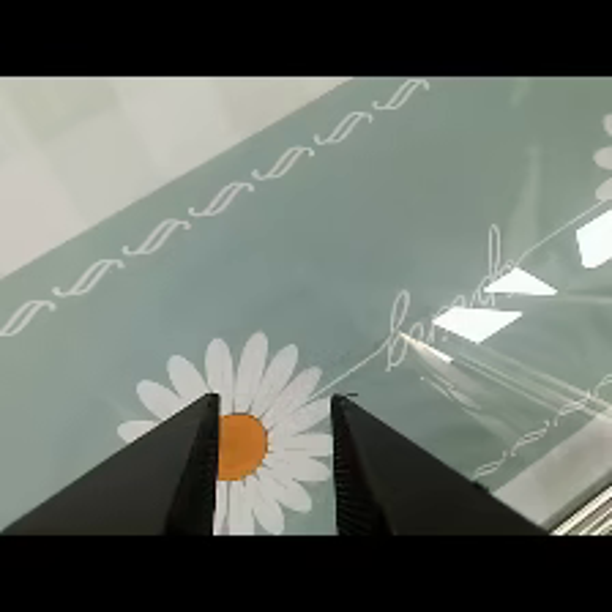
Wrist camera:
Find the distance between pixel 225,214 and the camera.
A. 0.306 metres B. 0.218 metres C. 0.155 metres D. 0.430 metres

A. 0.306 metres

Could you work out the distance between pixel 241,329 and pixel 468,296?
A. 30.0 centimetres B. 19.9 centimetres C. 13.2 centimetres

C. 13.2 centimetres

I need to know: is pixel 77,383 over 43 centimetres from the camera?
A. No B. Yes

A. No

